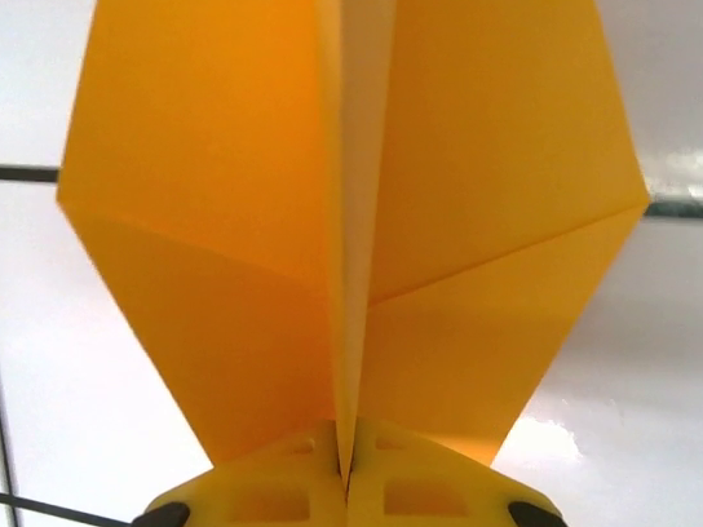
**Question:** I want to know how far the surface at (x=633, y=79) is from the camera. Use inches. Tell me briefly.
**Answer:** Seen from the camera, the surface at (x=633, y=79) lies at a depth of 3.5 in.

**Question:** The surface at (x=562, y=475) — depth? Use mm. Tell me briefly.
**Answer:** Relative to the camera, the surface at (x=562, y=475) sits at a depth of 111 mm.

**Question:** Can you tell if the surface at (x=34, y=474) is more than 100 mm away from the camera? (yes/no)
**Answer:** Yes

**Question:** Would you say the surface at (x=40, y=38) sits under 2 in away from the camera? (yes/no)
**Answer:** No

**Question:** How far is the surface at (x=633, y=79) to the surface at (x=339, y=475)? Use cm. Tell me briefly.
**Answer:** The surface at (x=339, y=475) lies at a distance from the surface at (x=633, y=79) of about 8.2 cm.

